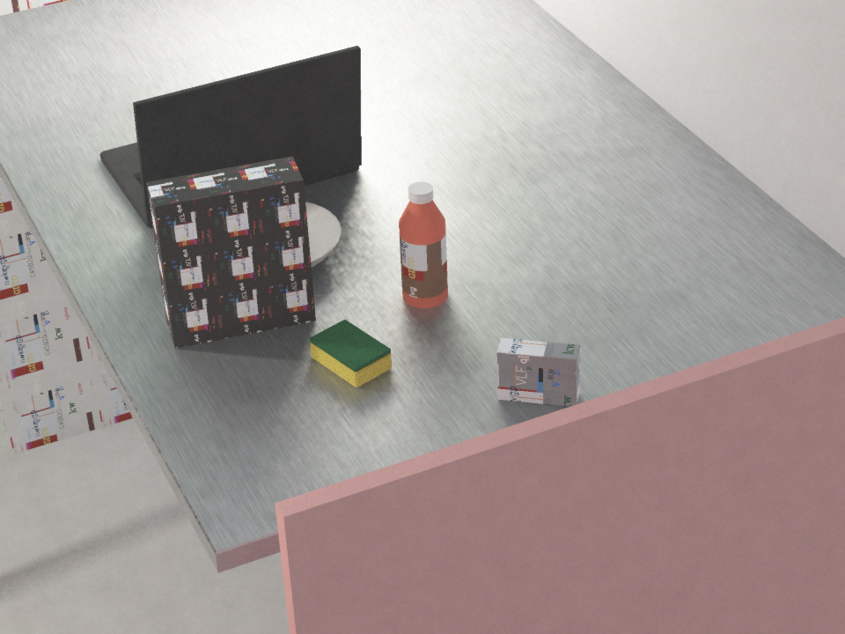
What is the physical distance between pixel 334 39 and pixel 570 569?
134.1cm

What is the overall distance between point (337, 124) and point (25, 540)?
116.9cm

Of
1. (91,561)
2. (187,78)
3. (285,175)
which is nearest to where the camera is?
(285,175)

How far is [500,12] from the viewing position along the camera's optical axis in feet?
9.596

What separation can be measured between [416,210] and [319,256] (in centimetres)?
16.8

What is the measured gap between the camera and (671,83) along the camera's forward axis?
261.5 centimetres

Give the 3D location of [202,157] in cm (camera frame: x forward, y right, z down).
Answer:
(240.7, -28.6, -20.8)

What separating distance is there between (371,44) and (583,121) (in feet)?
1.324

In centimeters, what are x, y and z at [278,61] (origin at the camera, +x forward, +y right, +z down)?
(281.9, -21.9, -39.0)

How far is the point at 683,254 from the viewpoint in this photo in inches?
92.36

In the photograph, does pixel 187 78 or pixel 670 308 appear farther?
pixel 187 78

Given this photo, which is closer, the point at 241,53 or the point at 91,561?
the point at 241,53

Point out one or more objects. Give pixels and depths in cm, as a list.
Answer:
- bottle (422,249): 222.2 cm

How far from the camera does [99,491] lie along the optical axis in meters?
3.351

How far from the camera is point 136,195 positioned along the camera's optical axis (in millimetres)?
2492

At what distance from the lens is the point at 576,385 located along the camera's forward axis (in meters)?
2.082

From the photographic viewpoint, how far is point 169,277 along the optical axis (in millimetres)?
2164

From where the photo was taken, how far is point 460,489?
1.624 metres
